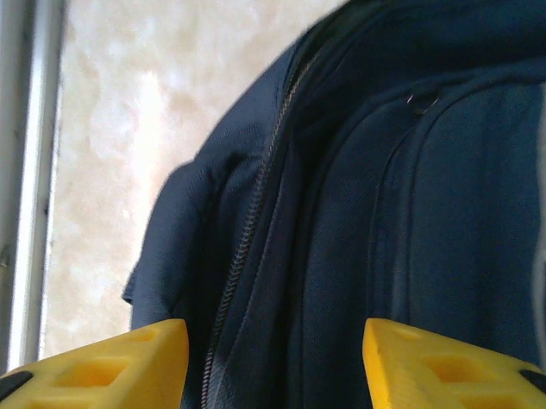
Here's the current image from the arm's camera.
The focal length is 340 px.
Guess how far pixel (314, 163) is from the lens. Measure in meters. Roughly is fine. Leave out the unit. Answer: 0.12
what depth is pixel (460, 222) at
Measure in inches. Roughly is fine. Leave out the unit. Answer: 4
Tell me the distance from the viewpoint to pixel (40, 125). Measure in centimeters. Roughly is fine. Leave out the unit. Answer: 18
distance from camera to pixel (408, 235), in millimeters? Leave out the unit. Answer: 112
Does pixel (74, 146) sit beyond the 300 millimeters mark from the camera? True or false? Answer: False.
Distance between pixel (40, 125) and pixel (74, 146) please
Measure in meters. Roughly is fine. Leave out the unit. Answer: 0.02
